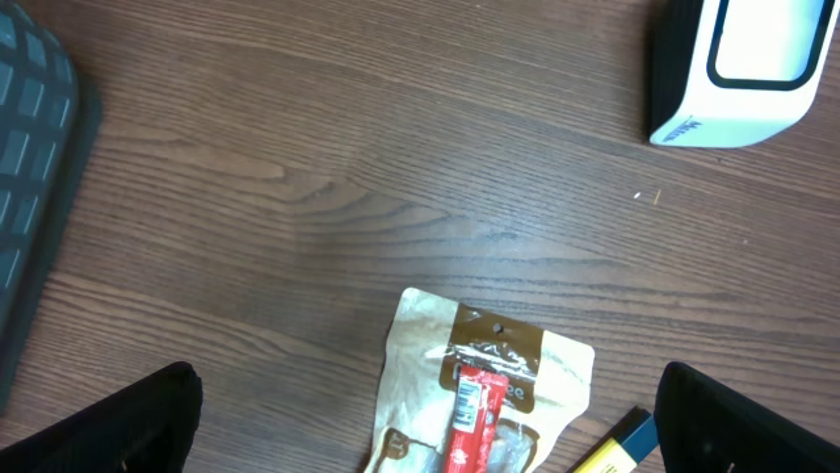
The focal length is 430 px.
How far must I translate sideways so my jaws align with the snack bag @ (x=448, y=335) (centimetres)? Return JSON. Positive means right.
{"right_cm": 1.9}
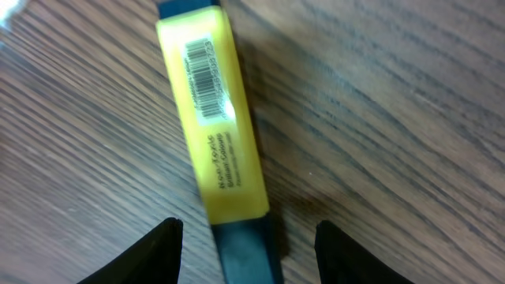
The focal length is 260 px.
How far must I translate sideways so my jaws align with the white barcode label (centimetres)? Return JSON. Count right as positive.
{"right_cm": -1.4}
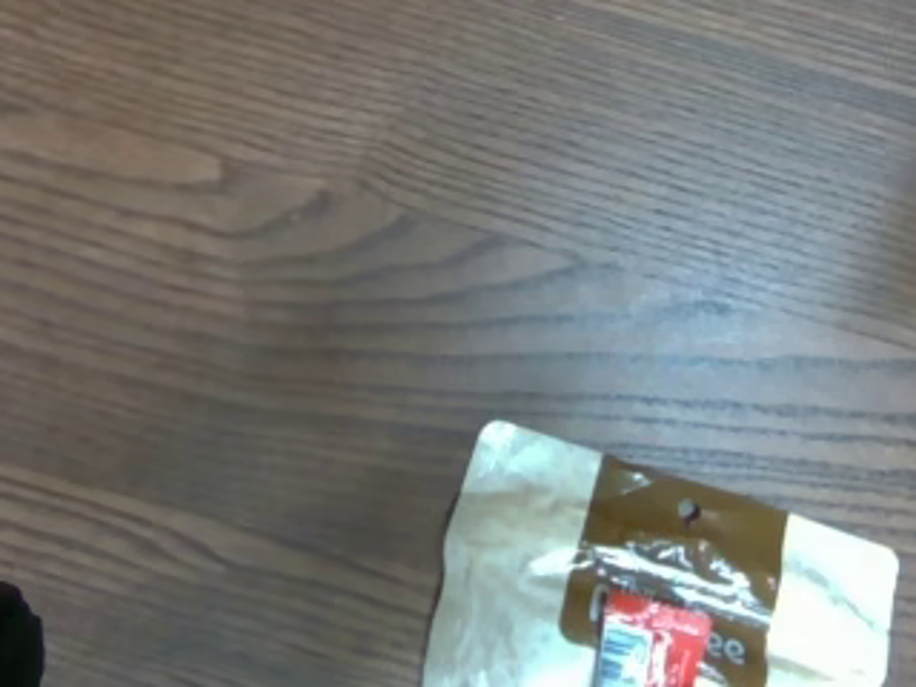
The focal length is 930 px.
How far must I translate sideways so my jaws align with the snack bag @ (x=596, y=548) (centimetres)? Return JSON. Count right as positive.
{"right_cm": 2.5}
